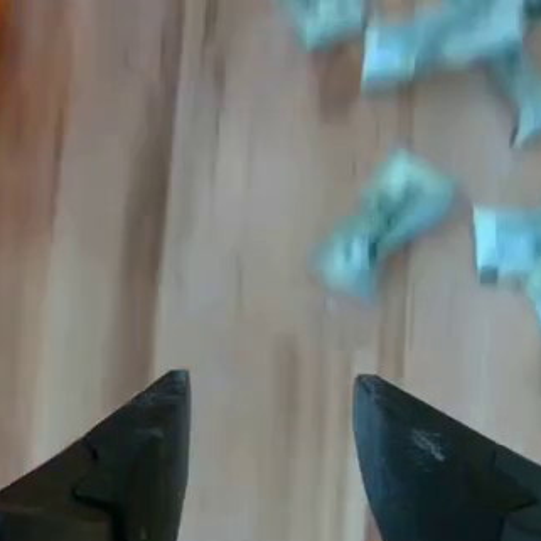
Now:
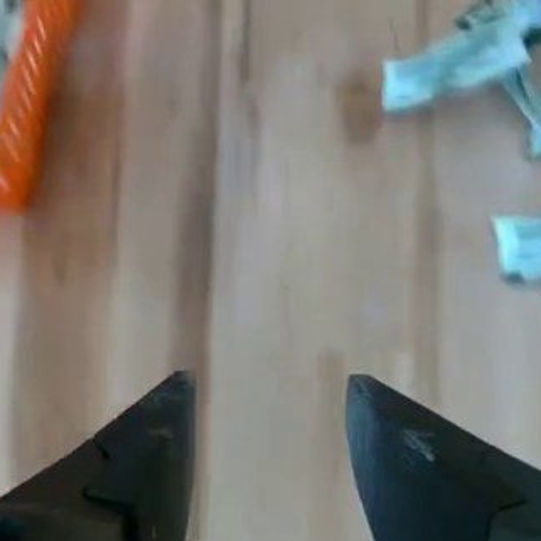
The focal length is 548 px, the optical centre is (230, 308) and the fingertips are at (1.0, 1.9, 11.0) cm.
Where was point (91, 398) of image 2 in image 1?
[21, 386]
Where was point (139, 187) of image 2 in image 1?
[83, 151]
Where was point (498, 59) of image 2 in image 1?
[488, 36]
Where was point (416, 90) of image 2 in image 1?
[399, 62]
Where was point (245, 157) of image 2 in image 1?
[206, 124]
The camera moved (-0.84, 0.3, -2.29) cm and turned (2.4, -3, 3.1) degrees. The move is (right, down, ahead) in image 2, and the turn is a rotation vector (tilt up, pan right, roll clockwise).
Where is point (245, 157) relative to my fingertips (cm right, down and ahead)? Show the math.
Same point in image 1: (206, 124)
Lens distortion: small
Corrected for the turn = (206, 124) rotated by (-2.4, 3, -3.1) degrees = (226, 150)
Parallax in x = 226 - 245 = -19 px
Pixels from centre = 226 - 230 = -4 px
Depth = (focal length * move right - pixels from centre * move ahead) / parallax = (548 * (-0.84) - (-4) * (-2.29)) / (-19) = (-460.32 - 9.16) / (-19) = -469.48 / (-19) = 24.7 cm
Right of the camera = (x - centre x) * depth / focal length = (245 - 230) * 24.7 / 548 = 0.7 cm
Down from the camera = (y - centre y) * depth / focal length = (157 - 308) * 24.7 / 548 = -6.8 cm
From the fingertips = (right, down, depth) - fingertips = (0.7, -6.8, 24.7) - (1.0, 1.9, 11.0) = (-0.3, -8.7, 13.7) cm
Would the fingertips close on that exact spot? no
